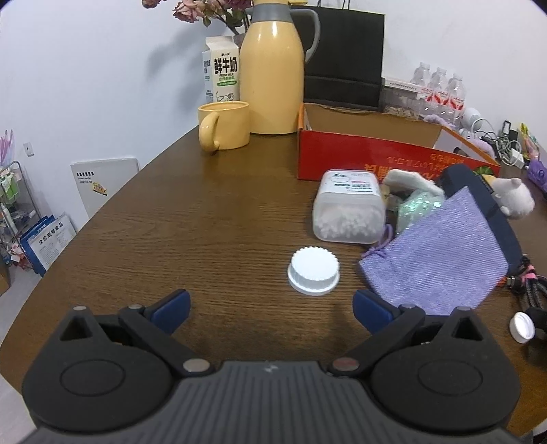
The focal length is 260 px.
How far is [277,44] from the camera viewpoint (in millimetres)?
399

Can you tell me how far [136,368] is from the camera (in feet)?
0.17

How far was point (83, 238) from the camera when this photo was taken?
0.776ft

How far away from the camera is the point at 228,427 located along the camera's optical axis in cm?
3.9

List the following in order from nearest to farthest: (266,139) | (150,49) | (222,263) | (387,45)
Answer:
(222,263)
(266,139)
(387,45)
(150,49)

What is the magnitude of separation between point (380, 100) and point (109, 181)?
104.9 centimetres

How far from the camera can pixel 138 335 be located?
7.1 centimetres

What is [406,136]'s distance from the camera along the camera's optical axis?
18.64 inches

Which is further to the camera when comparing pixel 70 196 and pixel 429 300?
pixel 70 196

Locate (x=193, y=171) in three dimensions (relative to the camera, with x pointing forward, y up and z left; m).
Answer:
(0.366, 0.085, 0.118)

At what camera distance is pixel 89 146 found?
0.83 m

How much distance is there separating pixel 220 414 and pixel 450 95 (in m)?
0.88

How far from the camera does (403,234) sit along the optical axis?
187mm

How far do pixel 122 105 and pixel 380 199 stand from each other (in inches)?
36.34

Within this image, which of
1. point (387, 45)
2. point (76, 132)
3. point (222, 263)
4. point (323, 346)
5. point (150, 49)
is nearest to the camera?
point (323, 346)

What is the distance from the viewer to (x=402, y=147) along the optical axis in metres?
0.28

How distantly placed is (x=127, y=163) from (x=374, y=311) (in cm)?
102.0

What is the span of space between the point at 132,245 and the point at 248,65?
1.337 ft

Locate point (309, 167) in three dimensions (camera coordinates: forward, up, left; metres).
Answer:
(0.323, 0.079, -0.049)

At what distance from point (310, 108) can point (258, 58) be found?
0.14m

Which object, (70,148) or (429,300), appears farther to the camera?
(70,148)

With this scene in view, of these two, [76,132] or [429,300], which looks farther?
[76,132]

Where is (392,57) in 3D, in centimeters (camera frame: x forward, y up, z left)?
(56.4, 50.1, -35.6)
